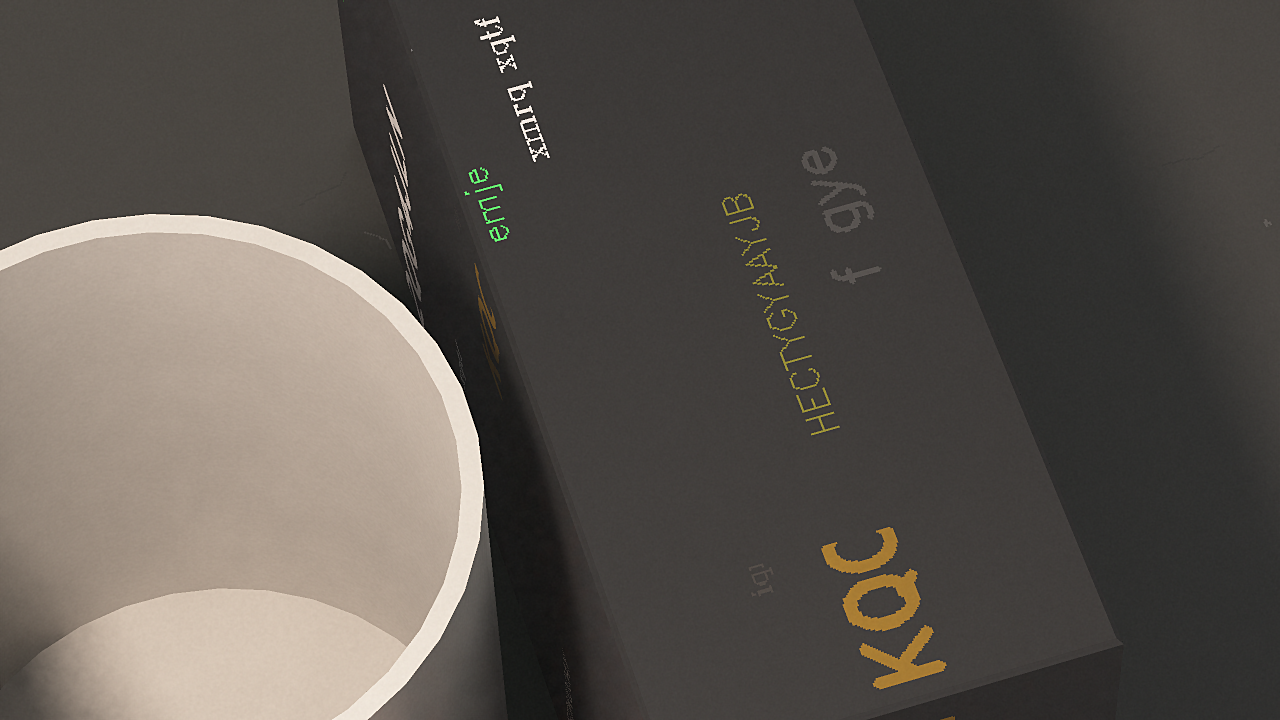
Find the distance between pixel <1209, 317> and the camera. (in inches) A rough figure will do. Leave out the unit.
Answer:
33
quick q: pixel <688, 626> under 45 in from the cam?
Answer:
Yes
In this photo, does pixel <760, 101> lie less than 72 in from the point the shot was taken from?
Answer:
Yes
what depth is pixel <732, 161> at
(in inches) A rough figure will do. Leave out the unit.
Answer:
29
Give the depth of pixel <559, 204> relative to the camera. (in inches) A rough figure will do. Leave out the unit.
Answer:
29
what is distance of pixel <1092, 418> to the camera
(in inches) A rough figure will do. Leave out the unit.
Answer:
32
